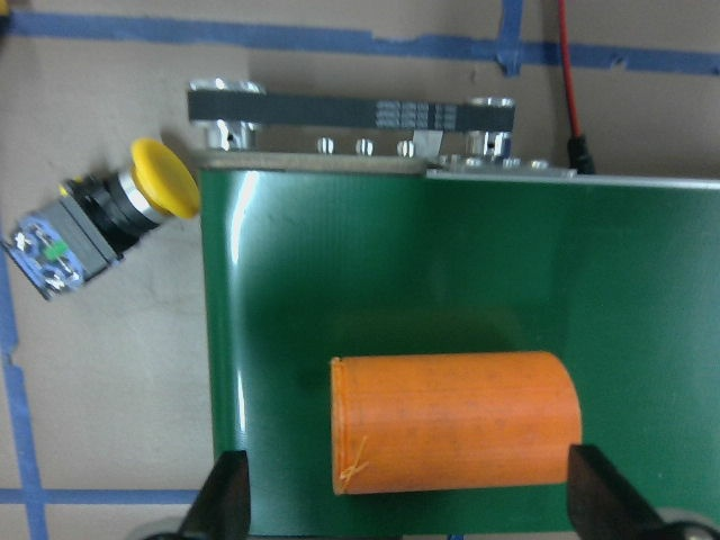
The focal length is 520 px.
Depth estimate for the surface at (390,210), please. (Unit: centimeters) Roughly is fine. The surface at (390,210) sits about 18 cm away.
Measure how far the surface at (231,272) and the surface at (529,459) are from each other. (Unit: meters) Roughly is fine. Straight line: 0.12 m.
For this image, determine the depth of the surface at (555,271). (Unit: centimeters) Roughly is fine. Maybe 19 cm.
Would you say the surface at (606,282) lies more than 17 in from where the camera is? No
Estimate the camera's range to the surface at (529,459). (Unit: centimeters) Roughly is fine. Its depth is about 17 cm.
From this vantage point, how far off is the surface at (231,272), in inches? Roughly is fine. Estimated at 7 in.
